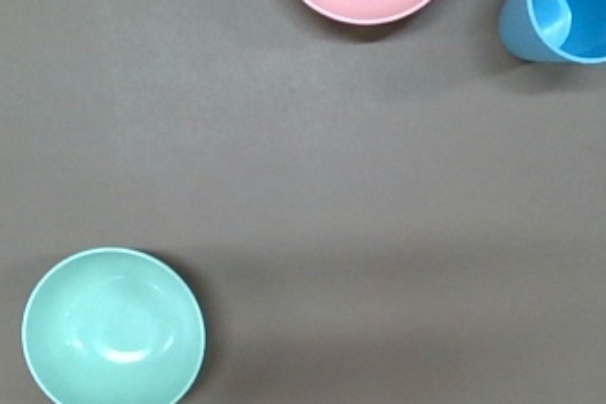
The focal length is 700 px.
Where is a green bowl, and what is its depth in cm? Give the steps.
Position in the image: (114, 325)
Edges: (22, 335), (204, 335)
Span in the image = 204 − 22 = 182 px
Actual span ≈ 13.6 cm
Depth = focal length × actual span ÷ span in the image = 700 × 13.6 ÷ 182 = 52.3 cm
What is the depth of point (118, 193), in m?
0.551
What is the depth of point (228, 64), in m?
0.533
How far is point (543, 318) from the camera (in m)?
0.558
